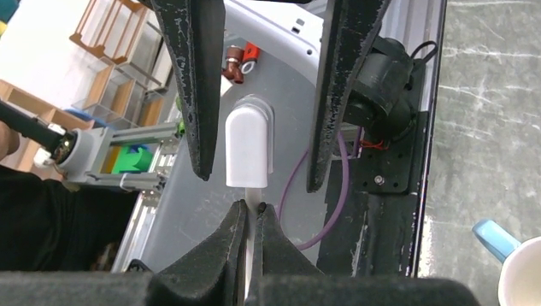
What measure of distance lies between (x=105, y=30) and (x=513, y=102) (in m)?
2.680

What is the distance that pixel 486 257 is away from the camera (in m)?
0.378

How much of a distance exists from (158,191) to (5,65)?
204.8cm

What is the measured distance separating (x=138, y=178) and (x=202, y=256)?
2.498 ft

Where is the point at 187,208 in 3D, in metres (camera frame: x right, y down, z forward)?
(-0.154, 0.103, 0.685)

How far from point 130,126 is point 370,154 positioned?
2.381 m

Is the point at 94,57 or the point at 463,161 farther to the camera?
the point at 94,57

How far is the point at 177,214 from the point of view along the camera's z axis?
69.5cm

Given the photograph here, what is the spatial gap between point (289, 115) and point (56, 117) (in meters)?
1.845

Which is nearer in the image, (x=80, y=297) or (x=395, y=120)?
(x=80, y=297)

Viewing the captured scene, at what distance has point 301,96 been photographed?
0.633 meters

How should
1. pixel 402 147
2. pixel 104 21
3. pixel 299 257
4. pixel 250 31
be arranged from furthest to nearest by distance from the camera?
pixel 104 21, pixel 402 147, pixel 250 31, pixel 299 257

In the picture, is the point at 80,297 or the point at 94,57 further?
the point at 94,57

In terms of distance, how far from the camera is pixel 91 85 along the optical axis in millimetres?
2533

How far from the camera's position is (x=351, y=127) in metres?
0.530

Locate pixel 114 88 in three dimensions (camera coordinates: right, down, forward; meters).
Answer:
(-1.095, -0.452, 2.605)

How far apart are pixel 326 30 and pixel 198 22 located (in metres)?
0.038

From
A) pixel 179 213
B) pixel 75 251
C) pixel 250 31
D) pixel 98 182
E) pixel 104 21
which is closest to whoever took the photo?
pixel 250 31

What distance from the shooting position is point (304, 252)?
19.66 inches

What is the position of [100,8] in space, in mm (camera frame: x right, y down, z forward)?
(-1167, -992, 2548)

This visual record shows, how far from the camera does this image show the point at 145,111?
2.720 metres

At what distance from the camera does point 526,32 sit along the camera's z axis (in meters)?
0.458

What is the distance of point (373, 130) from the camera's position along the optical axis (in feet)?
1.535
